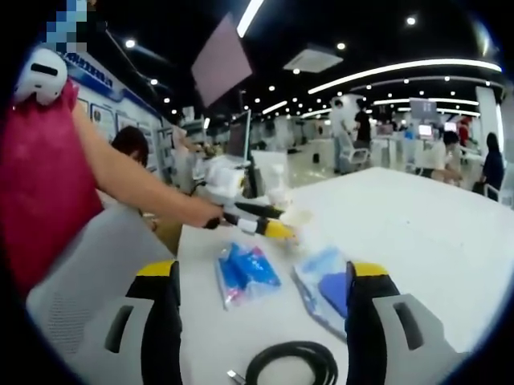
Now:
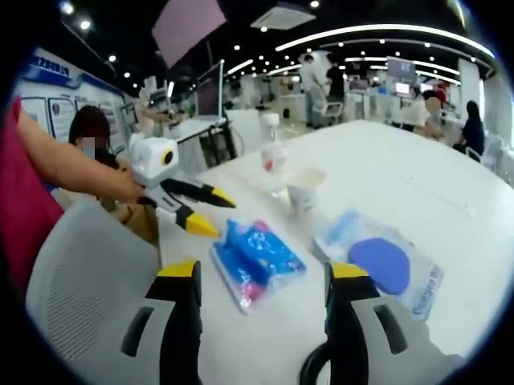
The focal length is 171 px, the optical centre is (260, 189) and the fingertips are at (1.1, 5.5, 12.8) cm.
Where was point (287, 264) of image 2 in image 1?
[268, 280]
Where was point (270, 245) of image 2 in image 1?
[260, 265]
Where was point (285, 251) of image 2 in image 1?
[270, 271]
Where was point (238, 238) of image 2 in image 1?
[238, 258]
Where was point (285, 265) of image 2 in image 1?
[267, 281]
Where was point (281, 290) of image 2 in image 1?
[258, 298]
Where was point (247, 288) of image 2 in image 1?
[234, 292]
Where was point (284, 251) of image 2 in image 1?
[269, 271]
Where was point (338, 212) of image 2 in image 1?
[321, 248]
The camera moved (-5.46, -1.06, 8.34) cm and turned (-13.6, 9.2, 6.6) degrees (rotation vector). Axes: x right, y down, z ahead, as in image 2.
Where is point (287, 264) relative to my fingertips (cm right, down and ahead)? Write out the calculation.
Match in image 1: (268, 280)
Lens distortion: small
Without the rotation = (268, 280) rotated by (13.6, -9.2, -6.6) degrees = (248, 233)
Shift in x = 248 - 287 = -39 px
Pixels from centre = 248 - 260 = -12 px
Depth = (focal length · move right - pixels from centre · move ahead) / shift = (171 · (-5.46) - (-12) · 8.34) / (-39) = (-933.66 - (-100.08)) / (-39) = -833.58 / (-39) = 21.4 cm
Right of the camera ≈ 3.6 cm
Down from the camera ≈ 10.2 cm
Offset = (right, down, depth) - fingertips = (3.6, 10.2, 21.4) - (1.1, 5.5, 12.8) = (2.5, 4.7, 8.6) cm
Would closing now pinch that exact spot? no
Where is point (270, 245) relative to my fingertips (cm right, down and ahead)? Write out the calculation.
Match in image 1: (260, 265)
Lens distortion: small
Without the rotation = (260, 265) rotated by (13.6, -9.2, -6.6) degrees = (239, 222)
Shift in x = 239 - 270 = -31 px
Pixels from centre = 239 - 260 = -21 px
Depth = (focal length · move right - pixels from centre · move ahead) / shift = (171 · (-5.46) - (-21) · 8.34) / (-31) = (-933.66 - (-175.14)) / (-31) = -758.52 / (-31) = 24.5 cm
Right of the camera ≈ 1.5 cm
Down from the camera ≈ 8.3 cm
Offset = (right, down, depth) - fingertips = (1.5, 8.3, 24.5) - (1.1, 5.5, 12.8) = (0.4, 2.8, 11.7) cm
Would closing now pinch that exact spot? no
